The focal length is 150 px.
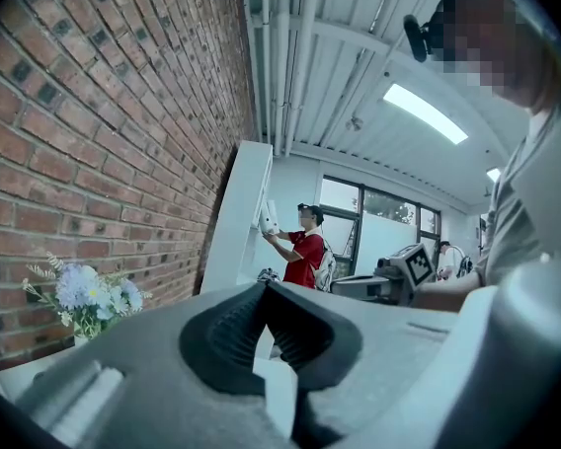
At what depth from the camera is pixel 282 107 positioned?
1297mm

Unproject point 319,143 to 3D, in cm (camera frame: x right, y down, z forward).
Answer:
(70.4, -140.2, 237.0)

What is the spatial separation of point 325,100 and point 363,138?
36.51 inches

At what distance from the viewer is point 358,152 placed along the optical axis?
2359 millimetres

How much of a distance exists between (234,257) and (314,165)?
2190 mm

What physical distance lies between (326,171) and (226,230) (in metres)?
2.238

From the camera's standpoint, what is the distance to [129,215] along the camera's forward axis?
354 mm

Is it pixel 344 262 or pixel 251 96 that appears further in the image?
pixel 344 262

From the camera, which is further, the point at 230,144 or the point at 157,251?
the point at 230,144

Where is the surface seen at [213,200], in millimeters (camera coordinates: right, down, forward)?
(-489, -171, 1021)

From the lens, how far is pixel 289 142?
1907 millimetres

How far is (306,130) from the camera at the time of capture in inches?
82.90

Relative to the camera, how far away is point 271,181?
7.807ft

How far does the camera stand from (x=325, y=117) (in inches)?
70.01

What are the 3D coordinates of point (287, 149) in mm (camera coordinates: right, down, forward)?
(126, -1128, 2087)

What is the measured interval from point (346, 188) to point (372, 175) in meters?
0.613

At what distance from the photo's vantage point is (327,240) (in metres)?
2.780

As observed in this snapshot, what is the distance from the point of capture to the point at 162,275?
0.590m

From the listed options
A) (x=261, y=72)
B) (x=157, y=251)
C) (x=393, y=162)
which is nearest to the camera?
(x=157, y=251)

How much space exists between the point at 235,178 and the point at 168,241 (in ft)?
2.149

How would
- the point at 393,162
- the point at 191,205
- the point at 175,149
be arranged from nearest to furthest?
1. the point at 175,149
2. the point at 191,205
3. the point at 393,162

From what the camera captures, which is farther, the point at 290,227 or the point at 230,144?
the point at 290,227

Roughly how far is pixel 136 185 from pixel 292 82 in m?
1.462
